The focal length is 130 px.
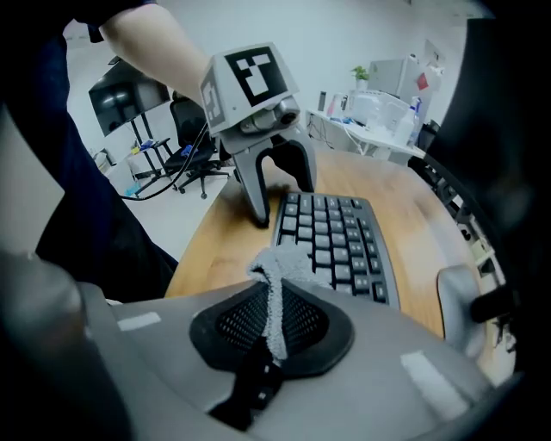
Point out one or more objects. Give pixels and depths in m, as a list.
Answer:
- cloth [278, 289]: 0.098 m
- keyboard [337, 238]: 0.139 m

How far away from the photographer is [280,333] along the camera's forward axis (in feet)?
0.270

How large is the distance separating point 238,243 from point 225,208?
7.0cm

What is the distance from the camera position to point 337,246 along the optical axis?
134 mm

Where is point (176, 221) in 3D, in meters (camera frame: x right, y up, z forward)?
(-0.997, -0.061, 1.117)

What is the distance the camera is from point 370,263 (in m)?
0.116

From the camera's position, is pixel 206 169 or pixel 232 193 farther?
pixel 206 169

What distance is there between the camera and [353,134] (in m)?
0.535

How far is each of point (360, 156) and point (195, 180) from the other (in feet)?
6.015

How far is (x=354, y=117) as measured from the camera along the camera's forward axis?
73.5 centimetres

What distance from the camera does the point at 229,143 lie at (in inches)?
4.72

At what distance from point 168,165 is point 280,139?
5.224ft

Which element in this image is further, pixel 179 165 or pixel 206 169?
pixel 206 169

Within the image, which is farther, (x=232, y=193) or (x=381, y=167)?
(x=381, y=167)

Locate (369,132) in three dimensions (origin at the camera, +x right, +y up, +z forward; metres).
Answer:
(0.543, 0.487, 0.583)

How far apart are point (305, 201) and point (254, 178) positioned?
0.079 m

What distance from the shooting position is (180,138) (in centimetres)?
128.7

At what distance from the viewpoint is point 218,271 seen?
134 mm
